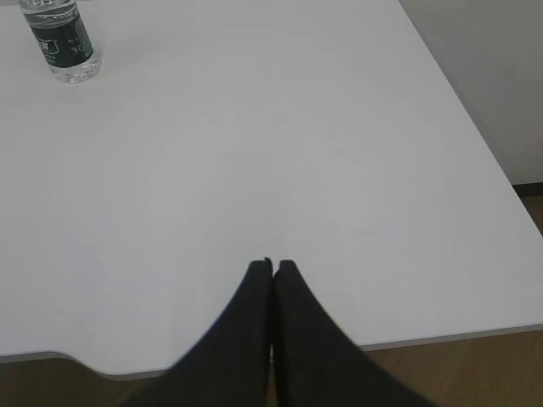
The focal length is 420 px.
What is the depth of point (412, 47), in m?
0.592
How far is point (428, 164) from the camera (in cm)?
45.2
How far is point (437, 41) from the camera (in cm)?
81.7
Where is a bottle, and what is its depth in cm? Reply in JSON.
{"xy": [60, 41], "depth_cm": 50.2}
